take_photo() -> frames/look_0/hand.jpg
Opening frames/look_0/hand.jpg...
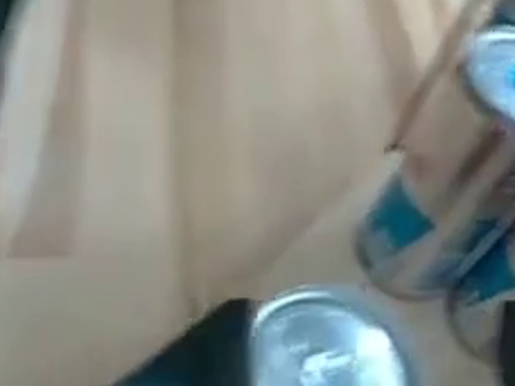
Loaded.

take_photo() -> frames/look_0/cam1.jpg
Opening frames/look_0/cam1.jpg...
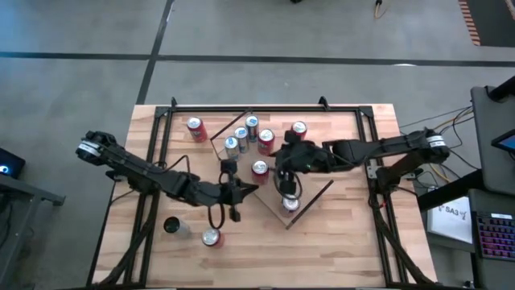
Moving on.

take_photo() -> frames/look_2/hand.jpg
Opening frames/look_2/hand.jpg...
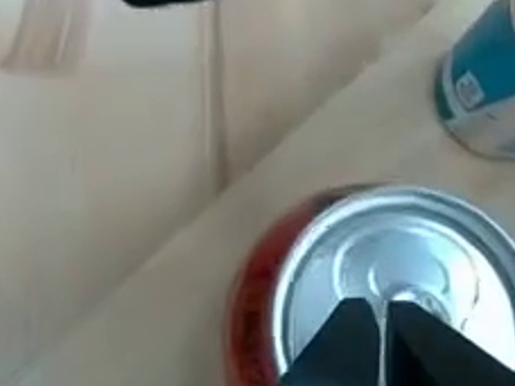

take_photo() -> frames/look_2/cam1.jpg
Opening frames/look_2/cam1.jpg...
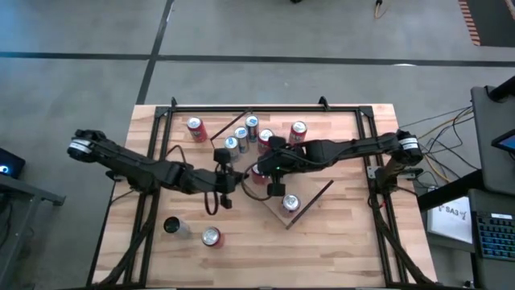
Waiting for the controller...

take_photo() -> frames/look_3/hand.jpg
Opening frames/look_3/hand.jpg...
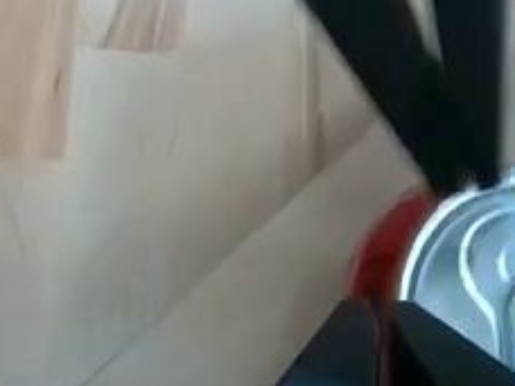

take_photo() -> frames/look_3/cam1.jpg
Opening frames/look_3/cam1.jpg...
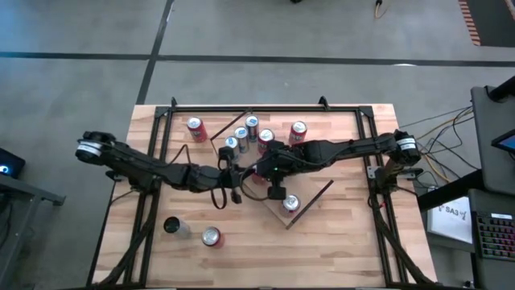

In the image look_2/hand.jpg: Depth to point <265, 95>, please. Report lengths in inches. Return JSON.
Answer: {"value_in": 12.9}
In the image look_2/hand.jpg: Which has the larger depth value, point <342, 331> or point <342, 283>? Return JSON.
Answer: {"value": "point <342, 283>"}
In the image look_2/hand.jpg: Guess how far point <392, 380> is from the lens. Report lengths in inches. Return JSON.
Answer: {"value_in": 3.7}
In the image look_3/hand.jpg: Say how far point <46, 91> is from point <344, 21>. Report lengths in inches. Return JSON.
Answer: {"value_in": 9.0}
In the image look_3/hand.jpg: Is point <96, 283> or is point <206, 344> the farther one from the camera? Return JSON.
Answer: {"value": "point <96, 283>"}
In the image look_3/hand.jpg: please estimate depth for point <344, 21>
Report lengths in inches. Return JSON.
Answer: {"value_in": 3.8}
